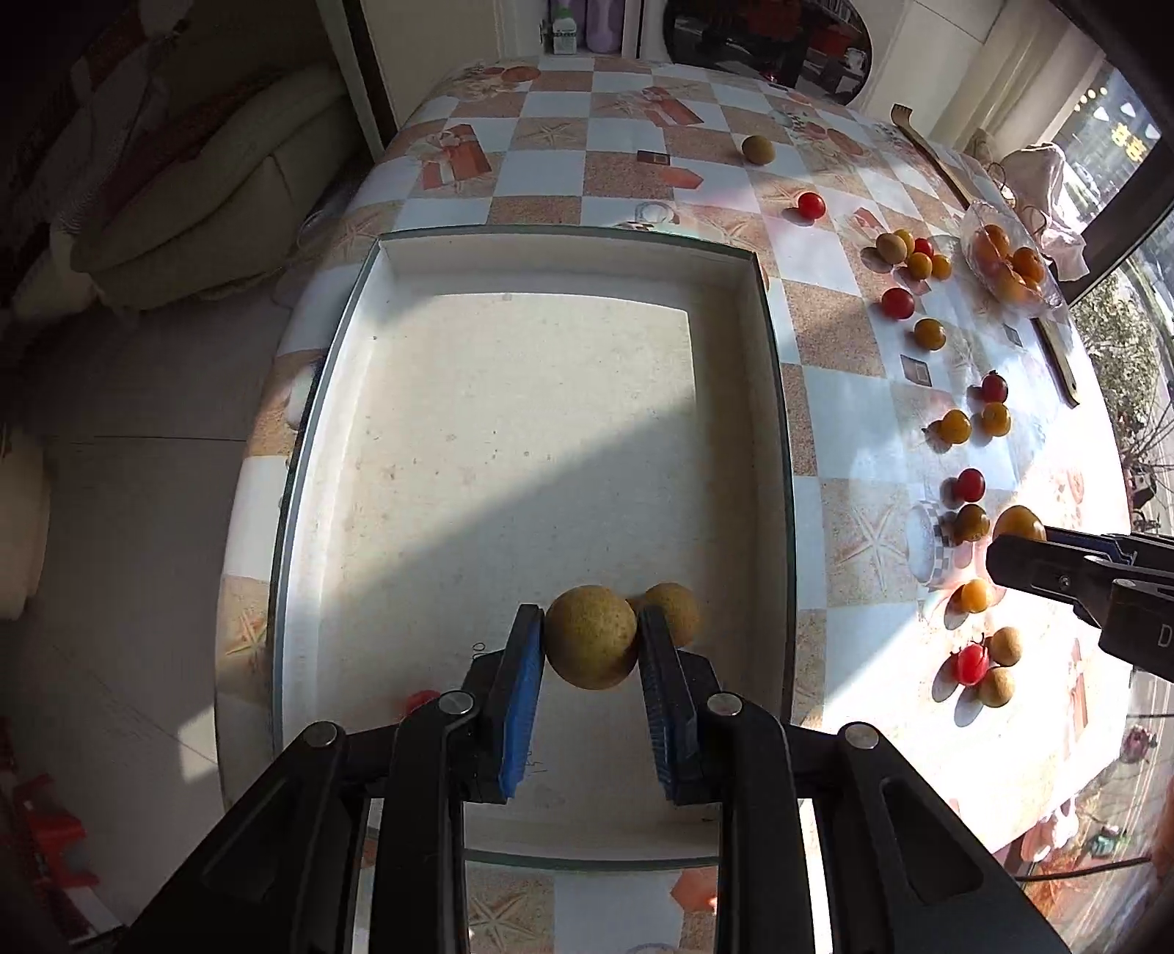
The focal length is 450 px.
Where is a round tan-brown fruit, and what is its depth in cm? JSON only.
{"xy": [588, 634], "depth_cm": 10.8}
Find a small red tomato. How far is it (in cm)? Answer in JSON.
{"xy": [899, 303], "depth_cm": 23.0}
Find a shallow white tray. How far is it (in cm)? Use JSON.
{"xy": [540, 412], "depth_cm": 21.2}
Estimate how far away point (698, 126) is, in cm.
29.6
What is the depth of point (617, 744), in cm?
17.5
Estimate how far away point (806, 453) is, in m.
0.21
